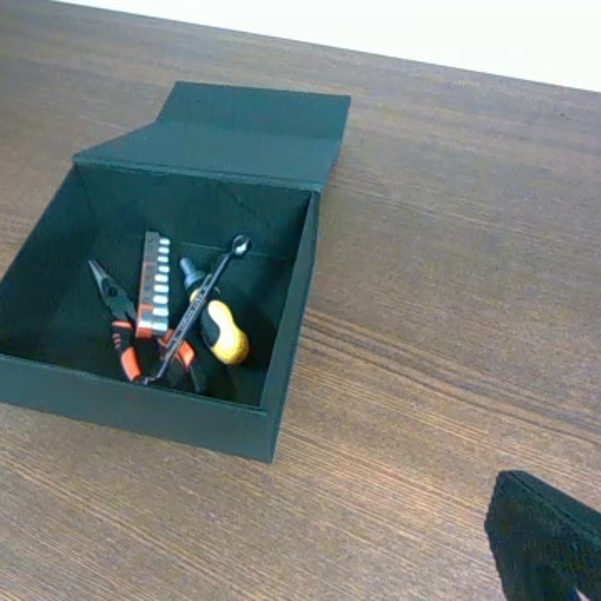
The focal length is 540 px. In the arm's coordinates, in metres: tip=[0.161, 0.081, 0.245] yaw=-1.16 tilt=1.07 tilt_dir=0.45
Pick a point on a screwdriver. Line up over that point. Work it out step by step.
Screwdriver: at (221, 333)
Spot straight below the gripper: below the picture
Offset right in the picture ≈ -0.021 m
Offset up in the picture ≈ 0.184 m
Picture right, in the arm's axes = (cos(yaw), sin(yaw)) = (cos(-1.16), sin(-1.16)) = (0.399, -0.917)
Picture up, in the arm's axes = (-sin(yaw), cos(yaw)) = (0.917, 0.399)
Move = offset right × picture right + offset up × picture up = -0.021 × (0.399, -0.917) + 0.184 × (0.917, 0.399) = (0.160, 0.093) m
Goal = tip + move = (0.161, 0.081) + (0.160, 0.093) = (0.321, 0.174) m
Distance to move = √(0.160² + 0.093²) = 0.185 m
Lined up before moving (within 0.02 m)? 0.185 ≥ 0.02, so no
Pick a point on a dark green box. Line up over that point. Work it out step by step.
Dark green box: at (209, 176)
Spot straight below the gripper: below the picture
Offset right in the picture ≈ -0.028 m
Offset up in the picture ≈ 0.293 m
Picture right, in the arm's axes = (cos(yaw), sin(yaw)) = (cos(-1.16), sin(-1.16)) = (0.399, -0.917)
Picture up, in the arm's axes = (-sin(yaw), cos(yaw)) = (0.917, 0.399)
Move = offset right × picture right + offset up × picture up = -0.028 × (0.399, -0.917) + 0.293 × (0.917, 0.399) = (0.258, 0.143) m
Goal = tip + move = (0.161, 0.081) + (0.258, 0.143) = (0.419, 0.224) m
Distance to move = √(0.258² + 0.143²) = 0.295 m
Lined up before moving (within 0.02 m)? 0.295 ≥ 0.02, so no
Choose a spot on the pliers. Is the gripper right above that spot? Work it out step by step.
Pliers: at (114, 294)
Spot straight below the gripper: below the picture
Offset right in the picture ≈ -0.110 m
Offset up in the picture ≈ 0.236 m
Picture right, in the arm's axes = (cos(yaw), sin(yaw)) = (cos(-1.16), sin(-1.16)) = (0.399, -0.917)
Picture up, in the arm's axes = (-sin(yaw), cos(yaw)) = (0.917, 0.399)
Move = offset right × picture right + offset up × picture up = -0.110 × (0.399, -0.917) + 0.236 × (0.917, 0.399) = (0.173, 0.195) m
Goal = tip + move = (0.161, 0.081) + (0.173, 0.195) = (0.334, 0.276) m
Distance to move = √(0.173² + 0.195²) = 0.261 m
Lined up (within 0.02 m)? 0.261 ≥ 0.02, so no
